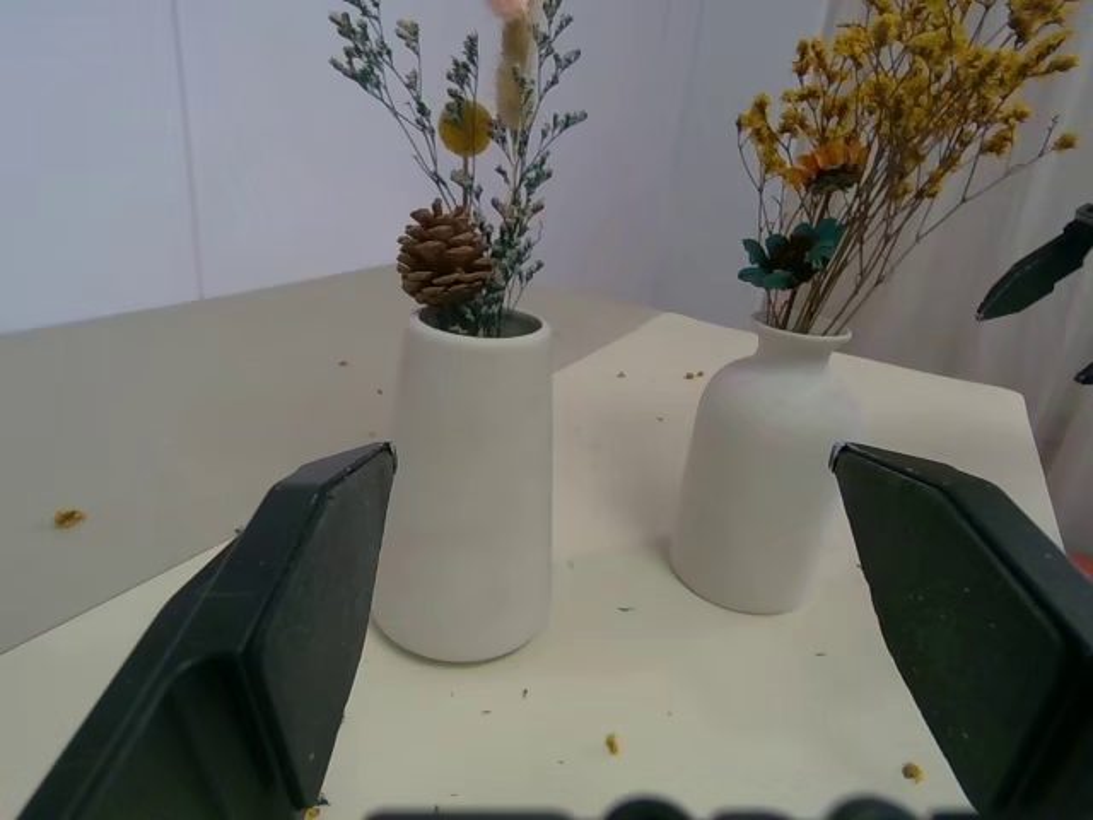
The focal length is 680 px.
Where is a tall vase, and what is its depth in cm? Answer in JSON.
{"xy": [465, 556], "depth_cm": 25.5}
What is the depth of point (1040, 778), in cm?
6.4
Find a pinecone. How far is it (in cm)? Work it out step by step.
Pixel: (446, 265)
Opposite edges: (416, 210), (461, 300)
Span in pixels = sqrt((461 - 416)^2 + (300 - 210)^2) = 101 px
True span: about 3.6 cm
Distance from the camera = focal length * true span / span in pixels = 680 * 3.6 / 101 = 24.2 cm
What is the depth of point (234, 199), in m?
0.693
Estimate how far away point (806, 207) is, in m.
0.279
